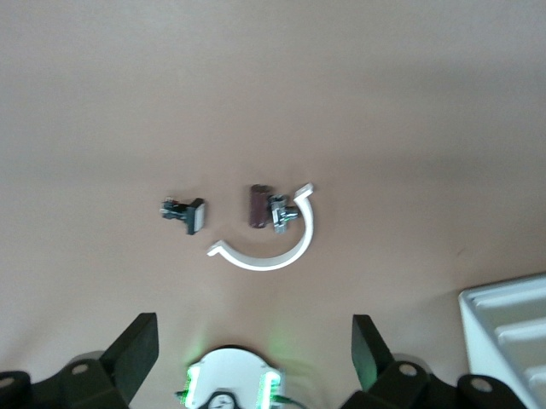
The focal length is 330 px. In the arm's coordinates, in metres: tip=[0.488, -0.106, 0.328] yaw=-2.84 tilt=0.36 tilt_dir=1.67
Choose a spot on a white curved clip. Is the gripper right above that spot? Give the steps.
White curved clip: pixel (275, 263)
Spot straight below the gripper: (285, 150)
Error right in the image ≈ -0.018 m
Error up in the image ≈ -0.186 m
Image right, in the arm's axes = (cos(yaw), sin(yaw)) = (cos(-2.84), sin(-2.84)) = (-0.955, -0.297)
Image up, in the arm's axes = (-sin(yaw), cos(yaw)) = (0.297, -0.955)
Move = error right · image right + error up · image up = -0.018 · (-0.955, -0.297) + (-0.186) · (0.297, -0.955) = (-0.038, 0.183) m
New position = tip + move = (0.488, -0.106) + (-0.038, 0.183) = (0.450, 0.077) m
Distance to move = √((-0.038)² + 0.183²) = 0.187 m
Lined up (within 0.02 m)? 0.187 ≥ 0.02, so no
